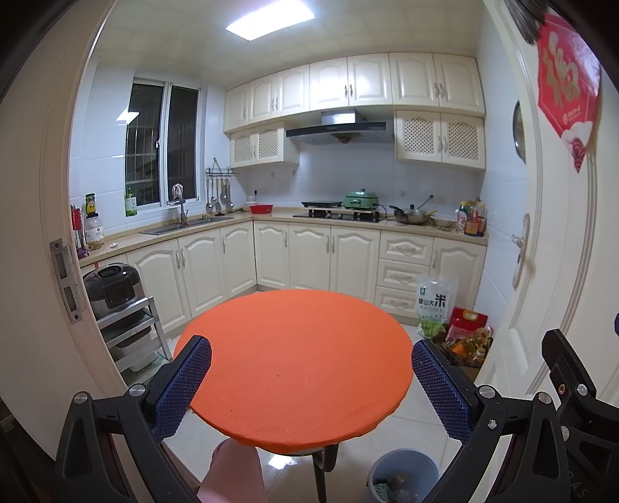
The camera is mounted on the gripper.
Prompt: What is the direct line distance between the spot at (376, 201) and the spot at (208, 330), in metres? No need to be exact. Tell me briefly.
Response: Roughly 1.9 m.

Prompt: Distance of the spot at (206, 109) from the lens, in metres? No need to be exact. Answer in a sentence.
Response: It's about 2.1 m away.

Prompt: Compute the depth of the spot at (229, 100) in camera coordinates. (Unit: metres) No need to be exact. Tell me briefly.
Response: Somewhere near 2.3 m.

